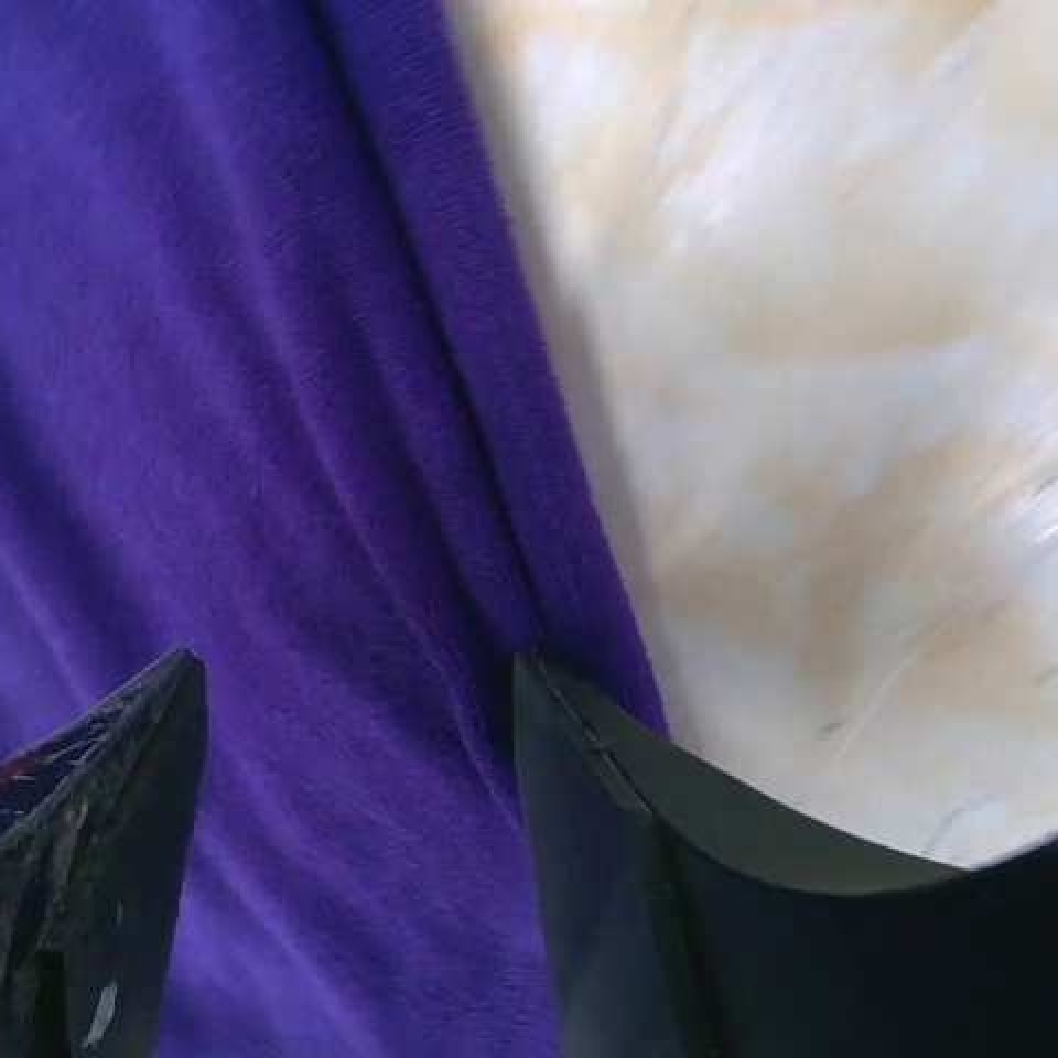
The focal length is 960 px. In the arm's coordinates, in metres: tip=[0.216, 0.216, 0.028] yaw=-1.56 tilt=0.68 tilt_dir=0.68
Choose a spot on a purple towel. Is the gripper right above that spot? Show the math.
Purple towel: pixel (104, 241)
Where the gripper would land: (391, 641)
Offset right in the image ≈ -0.053 m
Offset up in the image ≈ 0.061 m
Image right, in the arm's axes = (cos(yaw), sin(yaw)) = (cos(-1.56), sin(-1.56)) = (0.011, -1.000)
Image up, in the arm's axes = (-sin(yaw), cos(yaw)) = (1.000, 0.011)
Move = offset right * image right + offset up * image up = -0.053 * (0.011, -1.000) + 0.061 * (1.000, 0.011) = (0.060, 0.054) m
New position = tip + move = (0.216, 0.216) + (0.060, 0.054) = (0.276, 0.270) m
Distance to move = sqrt(0.060^2 + 0.054^2) = 0.081 m
Lined up (within 0.02 m)? 0.081 >= 0.02, so no
